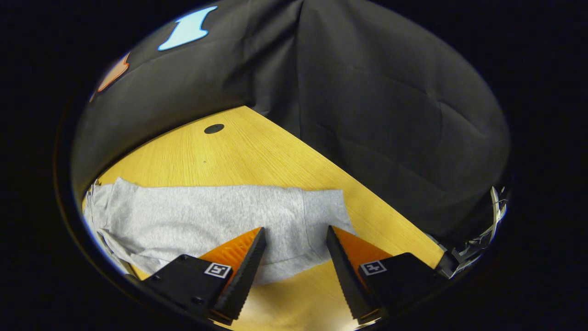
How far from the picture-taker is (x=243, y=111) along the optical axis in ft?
1.345

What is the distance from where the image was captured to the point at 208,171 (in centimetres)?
20.8

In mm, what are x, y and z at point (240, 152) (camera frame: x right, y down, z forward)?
(-95, -34, 244)

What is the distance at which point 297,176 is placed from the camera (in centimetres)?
20.3

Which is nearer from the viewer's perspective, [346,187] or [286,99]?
[346,187]

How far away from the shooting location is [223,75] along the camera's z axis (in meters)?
0.351

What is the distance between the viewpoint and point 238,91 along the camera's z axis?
1.415 ft

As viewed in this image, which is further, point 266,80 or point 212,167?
point 266,80

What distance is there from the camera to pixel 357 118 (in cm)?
40.6

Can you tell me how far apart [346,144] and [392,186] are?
23.0 cm

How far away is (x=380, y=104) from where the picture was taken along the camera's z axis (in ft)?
1.091

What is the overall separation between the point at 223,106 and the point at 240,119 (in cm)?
15.7

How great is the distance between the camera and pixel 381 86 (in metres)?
0.301

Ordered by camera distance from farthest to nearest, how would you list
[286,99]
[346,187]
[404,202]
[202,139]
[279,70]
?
[286,99], [279,70], [404,202], [202,139], [346,187]

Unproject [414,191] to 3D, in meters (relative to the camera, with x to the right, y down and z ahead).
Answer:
(0.391, 0.079, 0.357)

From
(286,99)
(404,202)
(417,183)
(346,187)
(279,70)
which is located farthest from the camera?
(286,99)

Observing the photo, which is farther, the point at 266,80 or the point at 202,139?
the point at 266,80

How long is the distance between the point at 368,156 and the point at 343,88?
26.2 cm

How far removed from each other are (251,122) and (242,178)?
0.667ft

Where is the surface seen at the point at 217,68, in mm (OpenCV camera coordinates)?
(-250, -373, 321)

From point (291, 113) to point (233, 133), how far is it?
0.365 metres

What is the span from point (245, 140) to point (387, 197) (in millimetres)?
494

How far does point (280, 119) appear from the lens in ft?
1.993
